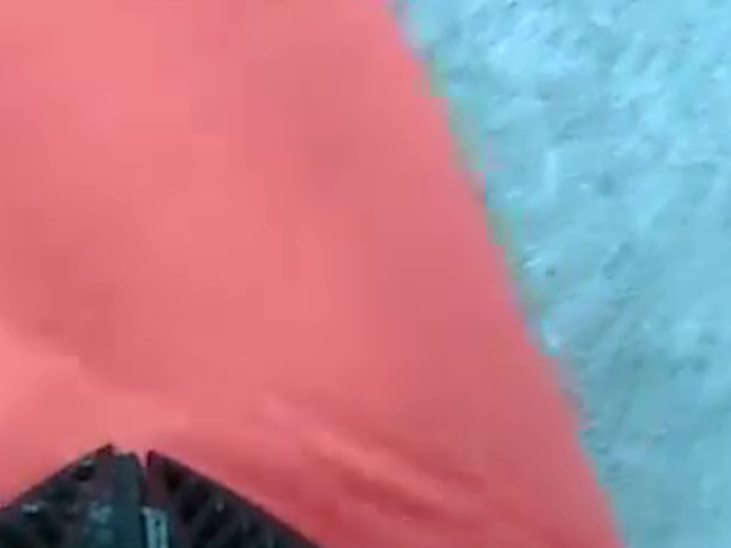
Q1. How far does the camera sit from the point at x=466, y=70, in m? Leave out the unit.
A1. 0.143

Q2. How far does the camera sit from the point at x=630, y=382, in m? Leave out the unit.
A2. 0.164

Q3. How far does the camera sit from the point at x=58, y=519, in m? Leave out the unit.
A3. 0.114

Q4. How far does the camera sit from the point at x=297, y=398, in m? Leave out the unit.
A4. 0.147

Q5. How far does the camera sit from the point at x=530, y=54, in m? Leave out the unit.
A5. 0.146

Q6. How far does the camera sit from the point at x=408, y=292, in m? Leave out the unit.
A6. 0.149

